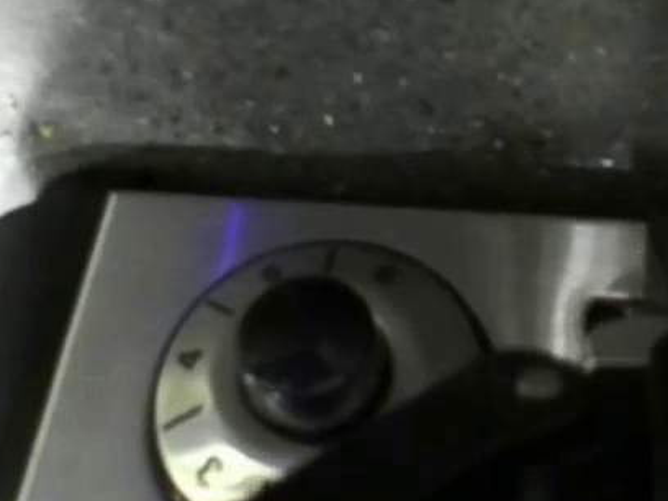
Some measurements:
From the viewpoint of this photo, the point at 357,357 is 0.17 m away.
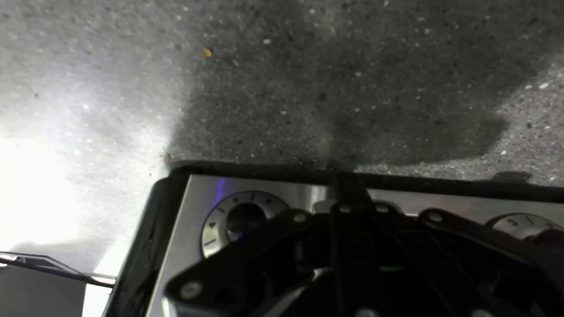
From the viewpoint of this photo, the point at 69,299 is 0.54 m away.
